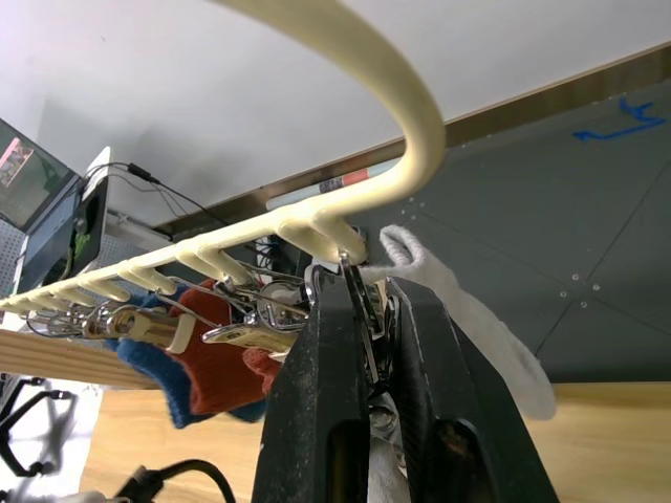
distance camera to pixel x=347, y=292 - 8.3 centimeters
pixel x=289, y=233 ↔ pixel x=111, y=390 distance - 65.7 centimeters
pixel x=111, y=390 depth estimate - 61.7 centimeters
